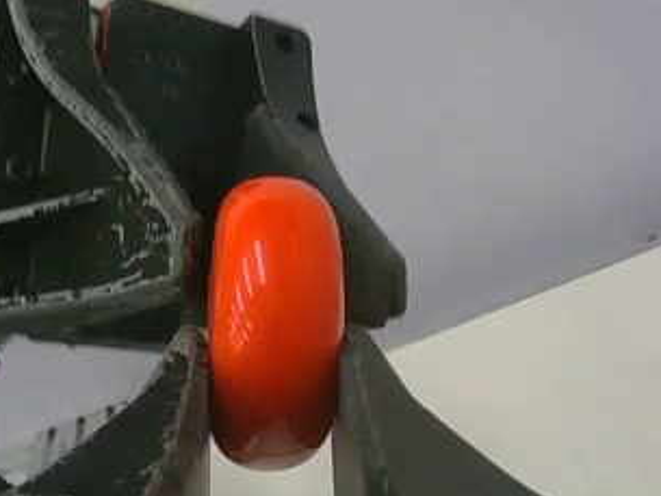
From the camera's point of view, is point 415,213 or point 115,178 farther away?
I'd go with point 415,213.

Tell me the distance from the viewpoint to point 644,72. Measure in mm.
That's 761 mm.

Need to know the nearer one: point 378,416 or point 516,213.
Point 378,416, I think.

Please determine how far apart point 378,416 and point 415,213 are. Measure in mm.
approx 670 mm

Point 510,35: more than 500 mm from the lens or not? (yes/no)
yes

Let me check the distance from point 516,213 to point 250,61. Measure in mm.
It comes to 581 mm.

